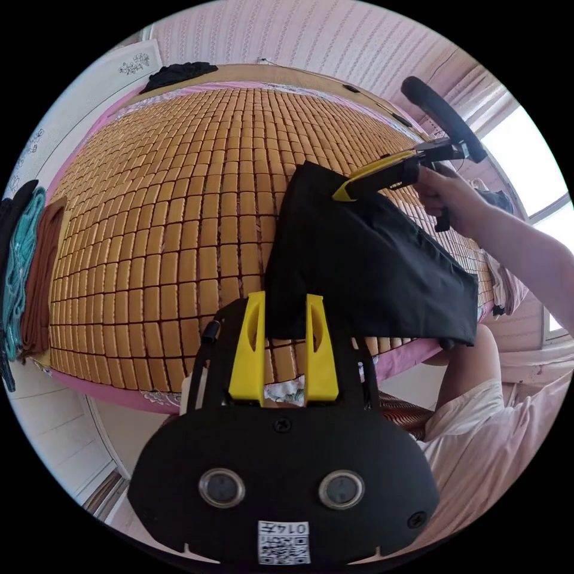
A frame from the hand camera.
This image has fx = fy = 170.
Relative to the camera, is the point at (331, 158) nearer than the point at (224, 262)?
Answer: No.
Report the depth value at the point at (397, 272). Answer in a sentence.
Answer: The distance between the lens and the point at (397, 272) is 21.4 cm.
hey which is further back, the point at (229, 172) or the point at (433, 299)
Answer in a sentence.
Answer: Between the point at (229, 172) and the point at (433, 299), the more distant from the lens is the point at (433, 299).
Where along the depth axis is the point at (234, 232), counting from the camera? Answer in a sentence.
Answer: The point at (234, 232) has a depth from the camera of 18.7 cm.
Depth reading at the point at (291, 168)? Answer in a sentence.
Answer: In this image, the depth of the point at (291, 168) is roughly 23.2 cm.
